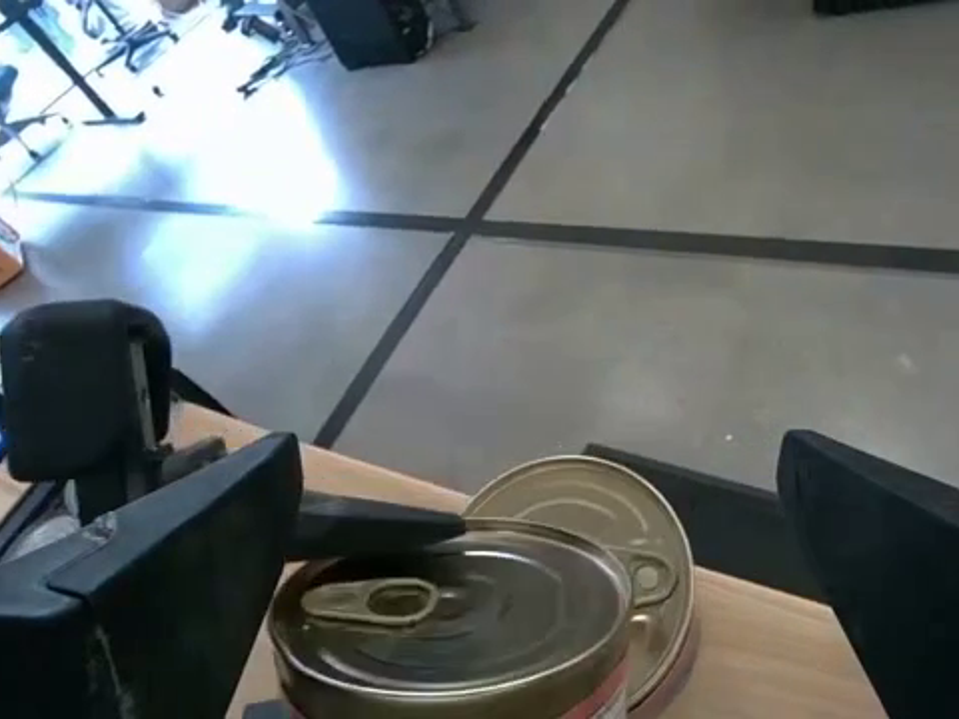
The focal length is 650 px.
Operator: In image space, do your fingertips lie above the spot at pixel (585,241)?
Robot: No.
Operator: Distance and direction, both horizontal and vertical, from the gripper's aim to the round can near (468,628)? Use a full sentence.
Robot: The lateral and vertical move bringing the gripper in line with the round can near (468,628) is 17 mm to the left and 61 mm down.
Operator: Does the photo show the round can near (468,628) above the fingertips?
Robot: No.
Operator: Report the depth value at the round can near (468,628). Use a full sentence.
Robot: The round can near (468,628) has a depth from the camera of 157 mm.
